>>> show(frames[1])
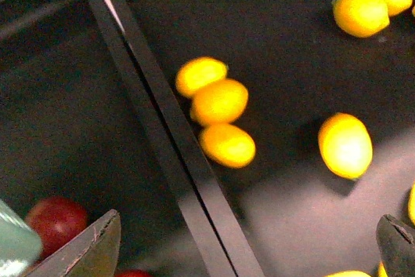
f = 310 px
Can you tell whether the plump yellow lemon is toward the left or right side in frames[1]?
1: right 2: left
1: right
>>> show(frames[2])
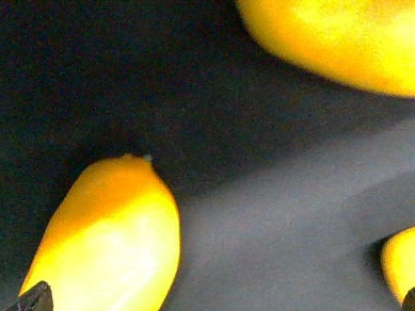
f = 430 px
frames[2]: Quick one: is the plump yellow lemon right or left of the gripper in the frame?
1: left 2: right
1: left
